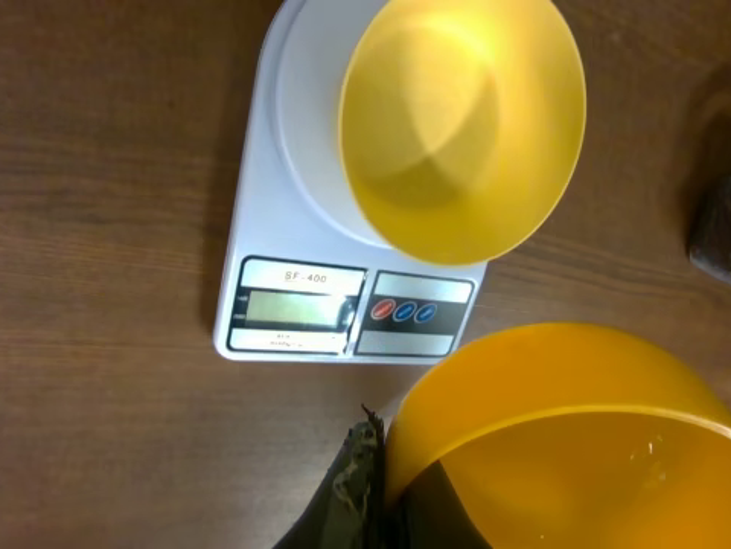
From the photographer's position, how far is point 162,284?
0.853 feet

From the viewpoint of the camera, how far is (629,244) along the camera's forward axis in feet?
1.235

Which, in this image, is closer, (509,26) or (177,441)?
(509,26)

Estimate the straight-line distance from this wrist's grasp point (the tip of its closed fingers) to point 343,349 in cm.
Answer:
19.9

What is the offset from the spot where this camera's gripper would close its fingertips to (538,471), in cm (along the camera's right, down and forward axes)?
(3.1, 0.8, 0.7)

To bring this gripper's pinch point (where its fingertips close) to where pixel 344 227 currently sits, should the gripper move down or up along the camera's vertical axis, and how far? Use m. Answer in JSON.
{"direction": "up", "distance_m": 0.057}

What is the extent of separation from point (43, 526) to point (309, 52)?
28.2cm

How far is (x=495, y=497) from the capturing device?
0.338ft

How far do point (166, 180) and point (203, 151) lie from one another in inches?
0.88

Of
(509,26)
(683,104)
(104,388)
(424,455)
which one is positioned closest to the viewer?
(424,455)

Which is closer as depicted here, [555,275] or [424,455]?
[424,455]

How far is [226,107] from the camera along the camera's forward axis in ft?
0.807

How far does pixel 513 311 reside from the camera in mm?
353

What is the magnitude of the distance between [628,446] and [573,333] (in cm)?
2.7

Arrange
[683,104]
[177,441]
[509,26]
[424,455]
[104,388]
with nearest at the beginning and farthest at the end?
[424,455] < [509,26] < [104,388] < [177,441] < [683,104]

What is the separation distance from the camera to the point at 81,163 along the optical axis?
232 mm

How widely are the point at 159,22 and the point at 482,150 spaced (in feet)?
0.534

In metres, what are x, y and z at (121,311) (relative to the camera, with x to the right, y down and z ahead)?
(-0.123, 0.019, 0.257)

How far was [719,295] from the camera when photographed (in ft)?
1.447

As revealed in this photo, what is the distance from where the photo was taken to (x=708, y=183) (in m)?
0.390

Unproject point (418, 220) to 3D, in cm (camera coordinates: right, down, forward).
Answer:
(2.6, -2.6, 24.2)

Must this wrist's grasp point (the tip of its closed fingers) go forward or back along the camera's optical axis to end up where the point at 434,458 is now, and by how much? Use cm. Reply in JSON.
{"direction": "back", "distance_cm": 2.2}

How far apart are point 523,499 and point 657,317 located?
0.384 m

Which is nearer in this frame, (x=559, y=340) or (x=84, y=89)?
(x=559, y=340)

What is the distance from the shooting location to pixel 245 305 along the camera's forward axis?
260 mm

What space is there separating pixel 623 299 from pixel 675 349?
0.103 meters

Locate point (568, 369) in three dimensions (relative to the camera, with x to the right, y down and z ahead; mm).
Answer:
(32, 15, 76)
